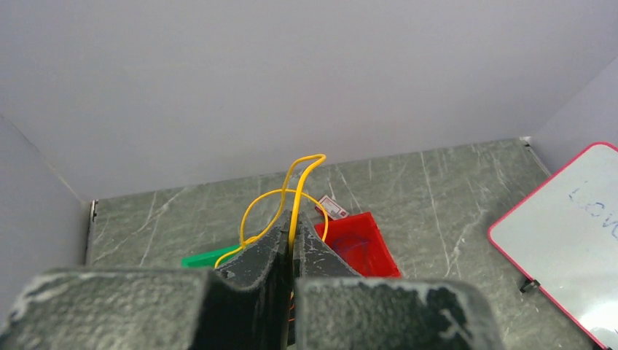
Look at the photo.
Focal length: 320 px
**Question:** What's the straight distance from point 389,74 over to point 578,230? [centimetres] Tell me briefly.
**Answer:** ~49.2 centimetres

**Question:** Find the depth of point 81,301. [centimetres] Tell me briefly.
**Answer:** Roughly 3.2 centimetres from the viewpoint.

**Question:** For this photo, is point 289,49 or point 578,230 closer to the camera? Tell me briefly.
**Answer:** Going with point 289,49.

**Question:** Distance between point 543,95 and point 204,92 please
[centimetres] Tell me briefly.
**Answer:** approx 79.3 centimetres

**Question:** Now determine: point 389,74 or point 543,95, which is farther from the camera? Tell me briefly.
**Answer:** Looks like point 543,95.

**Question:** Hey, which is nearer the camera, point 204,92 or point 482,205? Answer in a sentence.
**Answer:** That's point 204,92.

